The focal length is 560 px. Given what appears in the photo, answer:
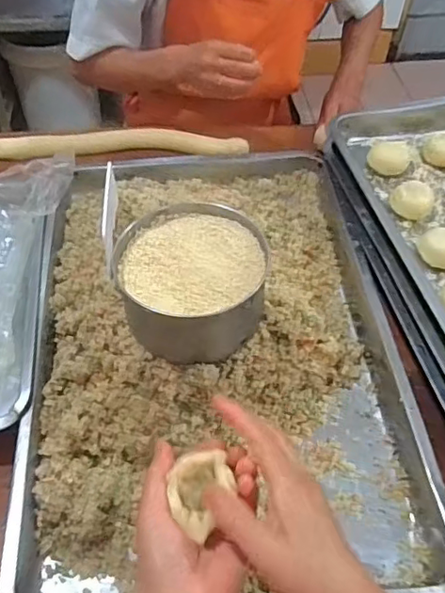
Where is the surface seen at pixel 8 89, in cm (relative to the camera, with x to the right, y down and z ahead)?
(-70.7, -68.0, 184.9)

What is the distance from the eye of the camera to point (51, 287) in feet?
2.166

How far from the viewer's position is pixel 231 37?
0.907 m

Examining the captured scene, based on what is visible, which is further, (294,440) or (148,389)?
(294,440)

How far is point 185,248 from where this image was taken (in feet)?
1.773

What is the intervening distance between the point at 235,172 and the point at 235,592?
1.989ft

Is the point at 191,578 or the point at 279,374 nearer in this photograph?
the point at 191,578

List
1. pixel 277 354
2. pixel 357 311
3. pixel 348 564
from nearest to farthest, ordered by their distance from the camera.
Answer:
pixel 348 564 → pixel 277 354 → pixel 357 311

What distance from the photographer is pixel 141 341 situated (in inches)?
20.77

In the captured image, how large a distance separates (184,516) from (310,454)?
22.3 cm

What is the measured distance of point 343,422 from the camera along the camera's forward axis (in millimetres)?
596

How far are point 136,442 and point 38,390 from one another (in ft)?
0.404

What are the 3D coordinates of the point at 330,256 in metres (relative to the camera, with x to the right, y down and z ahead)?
(0.140, -0.051, 0.740)

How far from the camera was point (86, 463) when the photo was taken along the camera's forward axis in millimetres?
525

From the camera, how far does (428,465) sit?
1.723ft

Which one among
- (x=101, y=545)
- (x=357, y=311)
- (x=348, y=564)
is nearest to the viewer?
(x=348, y=564)

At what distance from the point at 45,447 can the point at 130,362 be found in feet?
0.389

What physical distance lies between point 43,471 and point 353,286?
41.2 centimetres

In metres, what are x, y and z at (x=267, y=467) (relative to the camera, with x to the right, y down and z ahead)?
(0.030, 0.116, 0.374)

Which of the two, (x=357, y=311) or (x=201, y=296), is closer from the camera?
(x=201, y=296)

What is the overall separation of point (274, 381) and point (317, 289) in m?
0.183

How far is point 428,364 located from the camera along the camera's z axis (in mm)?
591

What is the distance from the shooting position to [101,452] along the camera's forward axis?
0.534m
